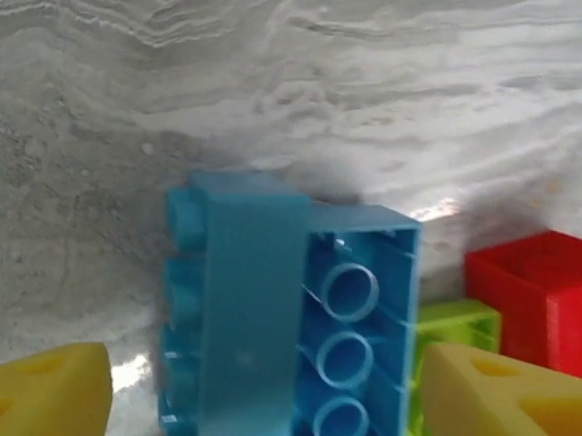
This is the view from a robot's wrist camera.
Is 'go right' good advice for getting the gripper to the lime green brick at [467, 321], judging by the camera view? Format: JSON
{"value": "yes"}
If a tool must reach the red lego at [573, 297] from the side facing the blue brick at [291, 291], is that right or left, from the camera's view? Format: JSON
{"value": "left"}
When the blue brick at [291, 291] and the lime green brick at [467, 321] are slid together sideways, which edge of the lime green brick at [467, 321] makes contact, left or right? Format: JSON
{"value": "left"}
